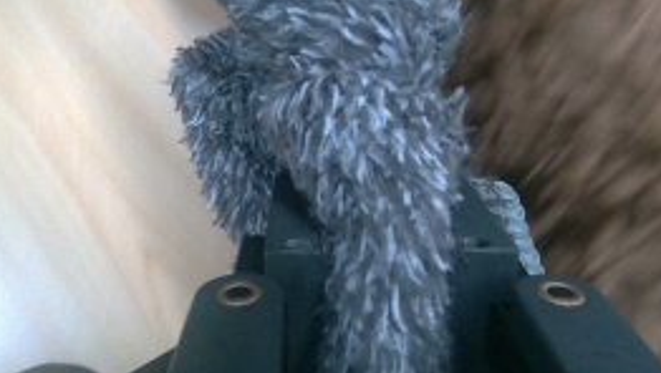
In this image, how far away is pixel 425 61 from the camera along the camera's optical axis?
0.088 metres

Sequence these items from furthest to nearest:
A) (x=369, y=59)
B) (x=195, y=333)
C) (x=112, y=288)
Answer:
(x=112, y=288), (x=369, y=59), (x=195, y=333)

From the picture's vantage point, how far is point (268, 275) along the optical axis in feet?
0.259

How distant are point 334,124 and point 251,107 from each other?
0.086ft

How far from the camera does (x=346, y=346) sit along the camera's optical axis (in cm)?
7.7

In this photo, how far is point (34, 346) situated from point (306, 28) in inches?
6.39

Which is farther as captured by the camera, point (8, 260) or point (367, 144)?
point (8, 260)

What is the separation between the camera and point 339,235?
0.265ft

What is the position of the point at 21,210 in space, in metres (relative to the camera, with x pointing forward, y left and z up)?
(0.205, 0.117, -0.009)

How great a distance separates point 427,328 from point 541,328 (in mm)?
15

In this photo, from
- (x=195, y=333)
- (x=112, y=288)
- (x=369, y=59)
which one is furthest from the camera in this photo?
(x=112, y=288)

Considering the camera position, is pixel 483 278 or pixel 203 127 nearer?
pixel 483 278

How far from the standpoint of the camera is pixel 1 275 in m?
0.196

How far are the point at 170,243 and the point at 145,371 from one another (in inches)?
5.46

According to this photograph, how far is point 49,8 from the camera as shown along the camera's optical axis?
0.776ft

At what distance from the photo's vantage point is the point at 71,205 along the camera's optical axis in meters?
0.206

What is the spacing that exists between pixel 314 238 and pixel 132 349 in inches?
5.29

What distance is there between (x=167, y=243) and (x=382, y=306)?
14.3cm

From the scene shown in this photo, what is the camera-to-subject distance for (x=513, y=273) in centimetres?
7.9

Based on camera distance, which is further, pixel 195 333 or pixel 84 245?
pixel 84 245

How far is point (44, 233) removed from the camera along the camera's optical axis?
0.202 metres

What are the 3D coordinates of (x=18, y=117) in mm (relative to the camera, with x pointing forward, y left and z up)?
(218, 127, 28)

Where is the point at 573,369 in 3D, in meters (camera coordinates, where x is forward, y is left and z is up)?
(0.059, -0.026, -0.019)
